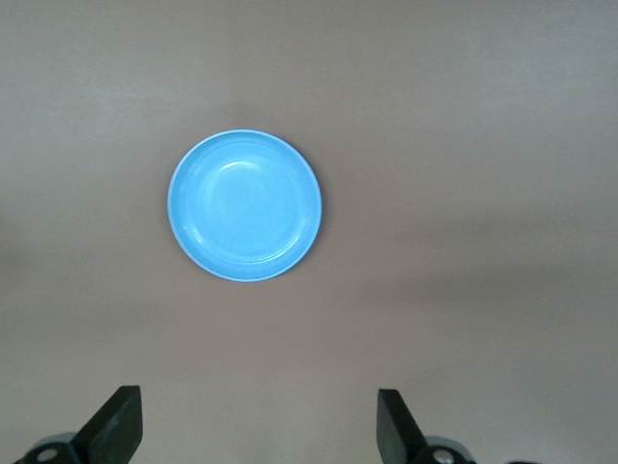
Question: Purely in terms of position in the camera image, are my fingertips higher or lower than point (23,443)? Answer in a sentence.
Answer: The fingertips are higher in the camera image.

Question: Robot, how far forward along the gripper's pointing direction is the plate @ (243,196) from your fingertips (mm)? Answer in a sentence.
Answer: The along-axis distance from the fingertips to the plate @ (243,196) works out to 387 millimetres.

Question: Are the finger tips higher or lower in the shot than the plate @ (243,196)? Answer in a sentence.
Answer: In the shot, the finger tips appear lower than the plate @ (243,196).

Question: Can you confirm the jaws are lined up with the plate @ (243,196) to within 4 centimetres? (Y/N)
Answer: N

